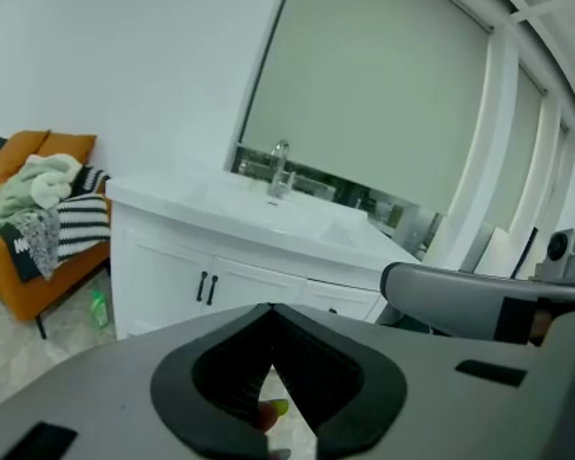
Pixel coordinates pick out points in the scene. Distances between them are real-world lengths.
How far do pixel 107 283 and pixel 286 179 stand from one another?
123.2 cm

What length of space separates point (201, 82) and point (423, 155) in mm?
1368

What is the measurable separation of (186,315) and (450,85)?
1.967 meters

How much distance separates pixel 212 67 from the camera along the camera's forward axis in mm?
758

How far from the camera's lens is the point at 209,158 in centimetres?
92.0

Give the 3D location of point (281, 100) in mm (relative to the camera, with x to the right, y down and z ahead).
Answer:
(-22, -703, 1001)

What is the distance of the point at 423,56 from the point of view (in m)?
0.935

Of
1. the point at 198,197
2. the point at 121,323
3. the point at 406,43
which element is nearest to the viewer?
the point at 198,197

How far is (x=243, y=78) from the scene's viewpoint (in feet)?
2.608

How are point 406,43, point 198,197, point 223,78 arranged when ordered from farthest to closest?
point 406,43 → point 223,78 → point 198,197

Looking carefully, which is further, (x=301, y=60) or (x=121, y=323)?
(x=301, y=60)

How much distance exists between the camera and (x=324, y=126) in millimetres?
1070

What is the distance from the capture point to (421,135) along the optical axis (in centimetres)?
112.7

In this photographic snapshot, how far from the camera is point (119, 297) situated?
2.065 feet

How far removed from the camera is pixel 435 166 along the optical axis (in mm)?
1219

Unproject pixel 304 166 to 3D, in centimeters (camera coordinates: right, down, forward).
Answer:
(9.9, -36.3, 116.8)

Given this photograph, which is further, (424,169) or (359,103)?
(424,169)

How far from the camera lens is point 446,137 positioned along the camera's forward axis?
1153 millimetres

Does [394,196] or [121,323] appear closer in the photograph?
[121,323]

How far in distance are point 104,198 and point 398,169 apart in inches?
66.89

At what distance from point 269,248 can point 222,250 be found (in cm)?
13.8

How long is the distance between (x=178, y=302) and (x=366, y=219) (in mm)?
950

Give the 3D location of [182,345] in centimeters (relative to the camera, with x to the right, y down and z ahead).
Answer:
(-3.8, 4.4, 6.8)
